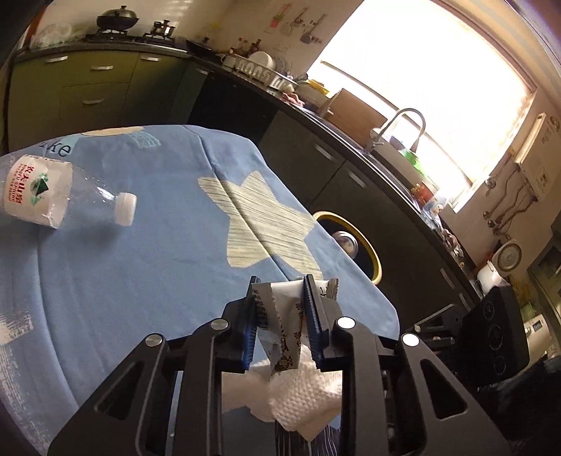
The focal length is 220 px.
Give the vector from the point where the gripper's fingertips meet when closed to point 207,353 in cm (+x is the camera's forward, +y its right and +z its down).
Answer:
(-7.2, -2.3, 0.4)

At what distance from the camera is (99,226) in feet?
0.54

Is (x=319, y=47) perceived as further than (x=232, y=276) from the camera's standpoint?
Yes

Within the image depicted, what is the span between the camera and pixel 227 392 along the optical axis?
0.417 feet

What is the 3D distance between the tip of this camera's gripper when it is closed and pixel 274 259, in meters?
0.15

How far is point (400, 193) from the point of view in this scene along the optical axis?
2.668 feet

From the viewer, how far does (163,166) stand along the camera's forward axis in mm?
267

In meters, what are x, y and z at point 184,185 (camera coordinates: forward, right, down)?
(0.275, -0.131, -0.064)

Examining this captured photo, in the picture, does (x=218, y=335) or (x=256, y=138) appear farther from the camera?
(x=256, y=138)

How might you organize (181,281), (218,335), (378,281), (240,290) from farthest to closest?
1. (378,281)
2. (240,290)
3. (181,281)
4. (218,335)

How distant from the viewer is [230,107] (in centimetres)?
103.2

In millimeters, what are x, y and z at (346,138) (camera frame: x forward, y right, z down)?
(1139, 395, -541)

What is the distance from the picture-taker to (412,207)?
776mm

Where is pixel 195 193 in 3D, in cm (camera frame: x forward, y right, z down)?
(27.7, -11.3, -5.1)

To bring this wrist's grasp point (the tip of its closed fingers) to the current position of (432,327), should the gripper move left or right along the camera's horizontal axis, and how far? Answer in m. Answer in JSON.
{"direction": "right", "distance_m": 0.158}

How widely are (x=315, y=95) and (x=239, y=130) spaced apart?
644 mm

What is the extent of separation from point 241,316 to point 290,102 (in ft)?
3.77

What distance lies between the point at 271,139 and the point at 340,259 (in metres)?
0.81

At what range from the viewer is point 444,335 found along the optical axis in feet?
0.51

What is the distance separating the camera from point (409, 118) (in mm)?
1082

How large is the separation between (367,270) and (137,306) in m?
0.55

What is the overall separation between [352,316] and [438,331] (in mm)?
137

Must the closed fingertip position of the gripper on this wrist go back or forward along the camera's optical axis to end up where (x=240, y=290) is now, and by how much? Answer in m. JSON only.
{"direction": "forward", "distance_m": 0.088}

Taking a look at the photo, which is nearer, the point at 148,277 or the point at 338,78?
the point at 148,277

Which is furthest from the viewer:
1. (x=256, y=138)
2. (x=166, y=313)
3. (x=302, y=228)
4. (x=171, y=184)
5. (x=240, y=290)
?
(x=256, y=138)

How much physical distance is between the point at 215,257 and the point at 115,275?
0.365ft

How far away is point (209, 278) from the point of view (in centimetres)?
20.8
